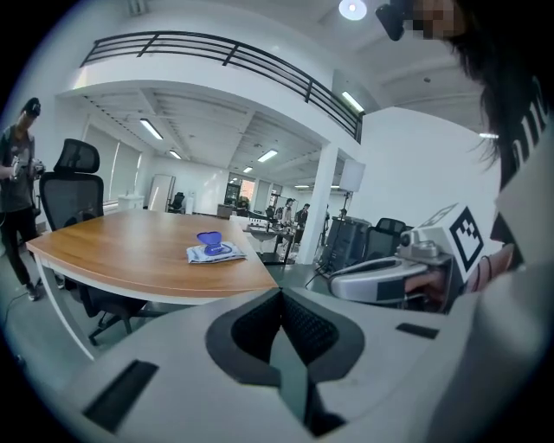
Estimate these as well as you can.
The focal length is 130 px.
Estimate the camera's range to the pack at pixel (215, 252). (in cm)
Roughly 45.6 centimeters
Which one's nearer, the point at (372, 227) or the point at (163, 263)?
The point at (163, 263)
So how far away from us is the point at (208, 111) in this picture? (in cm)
Roughly 200.5 centimeters
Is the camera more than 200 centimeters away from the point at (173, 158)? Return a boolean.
True
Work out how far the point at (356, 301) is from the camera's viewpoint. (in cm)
Roughly 11.2 centimeters
